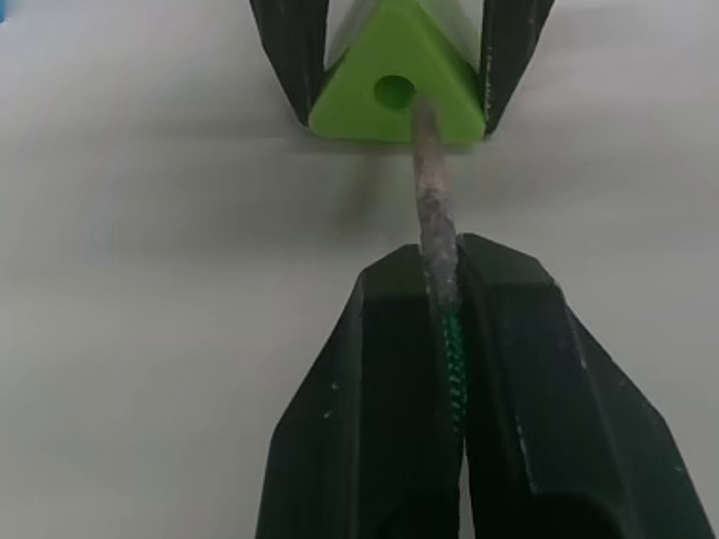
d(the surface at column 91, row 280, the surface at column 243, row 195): 3 cm
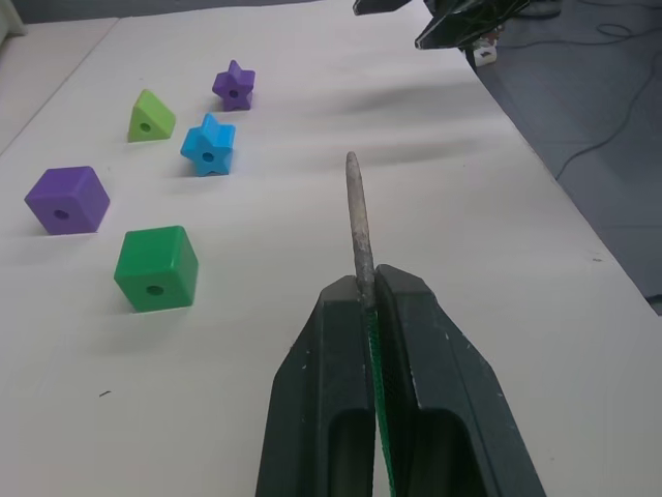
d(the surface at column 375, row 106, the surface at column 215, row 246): 18 cm
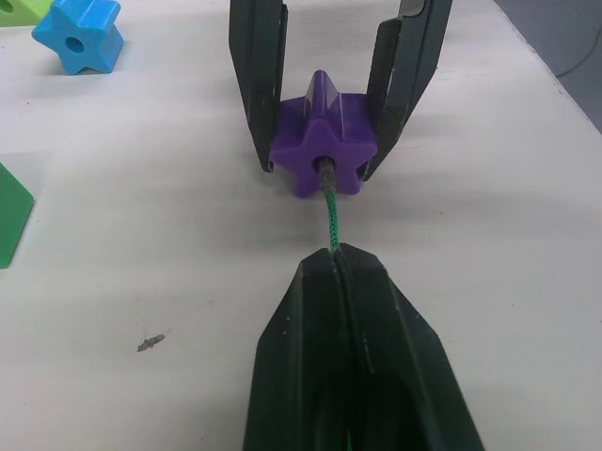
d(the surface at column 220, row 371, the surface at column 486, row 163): 12 cm
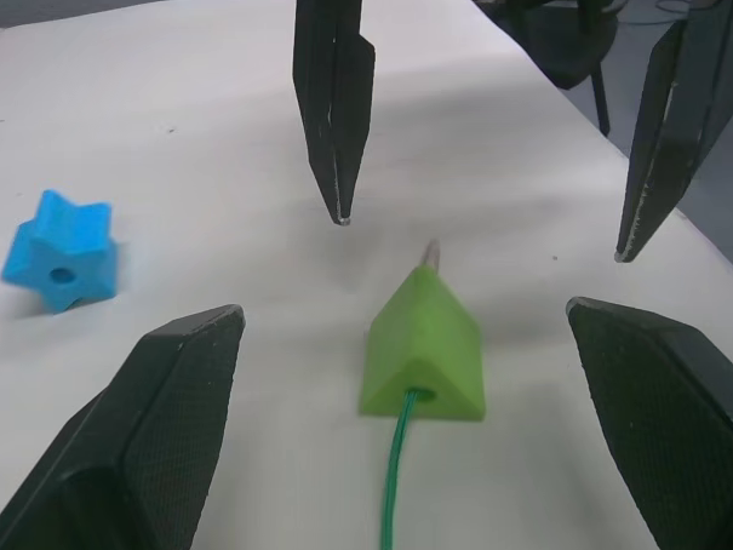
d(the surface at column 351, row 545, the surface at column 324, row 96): 11 cm
